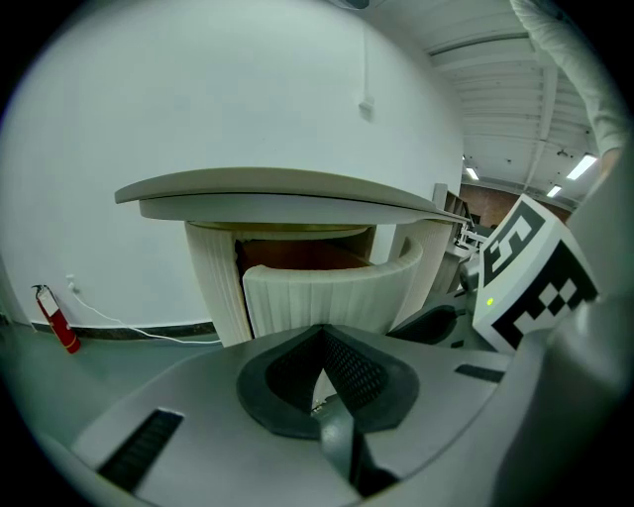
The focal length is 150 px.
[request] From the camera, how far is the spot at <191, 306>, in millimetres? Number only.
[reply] 631
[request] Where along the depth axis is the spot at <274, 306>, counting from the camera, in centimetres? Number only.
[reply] 10.5
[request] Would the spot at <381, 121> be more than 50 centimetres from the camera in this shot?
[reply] Yep.
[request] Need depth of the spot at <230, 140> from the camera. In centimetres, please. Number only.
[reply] 46.0
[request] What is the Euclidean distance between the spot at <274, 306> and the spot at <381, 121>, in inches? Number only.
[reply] 43.8
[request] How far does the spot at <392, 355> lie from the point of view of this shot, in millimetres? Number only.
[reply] 60
